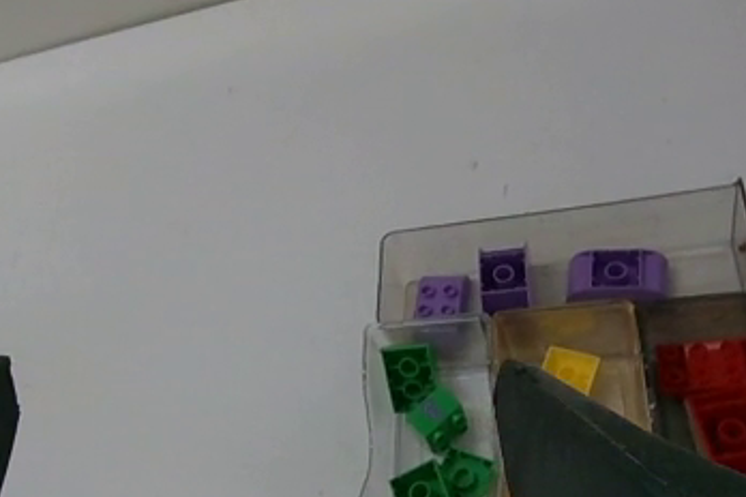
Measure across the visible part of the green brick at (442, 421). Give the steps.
Physical span ≈ 3.4 cm
Edges: (423, 400), (458, 439)
Span in pixels = √((458 − 423)² + (439 − 400)²) = 52 px
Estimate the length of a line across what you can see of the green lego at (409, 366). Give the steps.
Physical span ≈ 3.8 cm
Edges: (406, 346), (415, 403)
Span in pixels = √((415 − 406)² + (403 − 346)²) = 58 px
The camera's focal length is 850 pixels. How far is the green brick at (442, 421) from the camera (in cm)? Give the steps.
Distance from the camera = focal length × physical span / span in pixels = 850 × 3.4 / 52 = 55.6 cm
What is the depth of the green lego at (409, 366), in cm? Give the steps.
Distance from the camera = focal length × physical span / span in pixels = 850 × 3.8 / 58 = 55.7 cm
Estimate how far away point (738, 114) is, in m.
0.605
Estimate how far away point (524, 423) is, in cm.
13.0
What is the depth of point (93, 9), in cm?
94.6
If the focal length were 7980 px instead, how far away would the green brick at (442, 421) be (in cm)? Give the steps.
Distance from the camera = focal length × physical span / span in pixels = 7980 × 3.4 / 52 = 521.8 cm
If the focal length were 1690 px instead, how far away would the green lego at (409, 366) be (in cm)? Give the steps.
Distance from the camera = focal length × physical span / span in pixels = 1690 × 3.8 / 58 = 110.7 cm
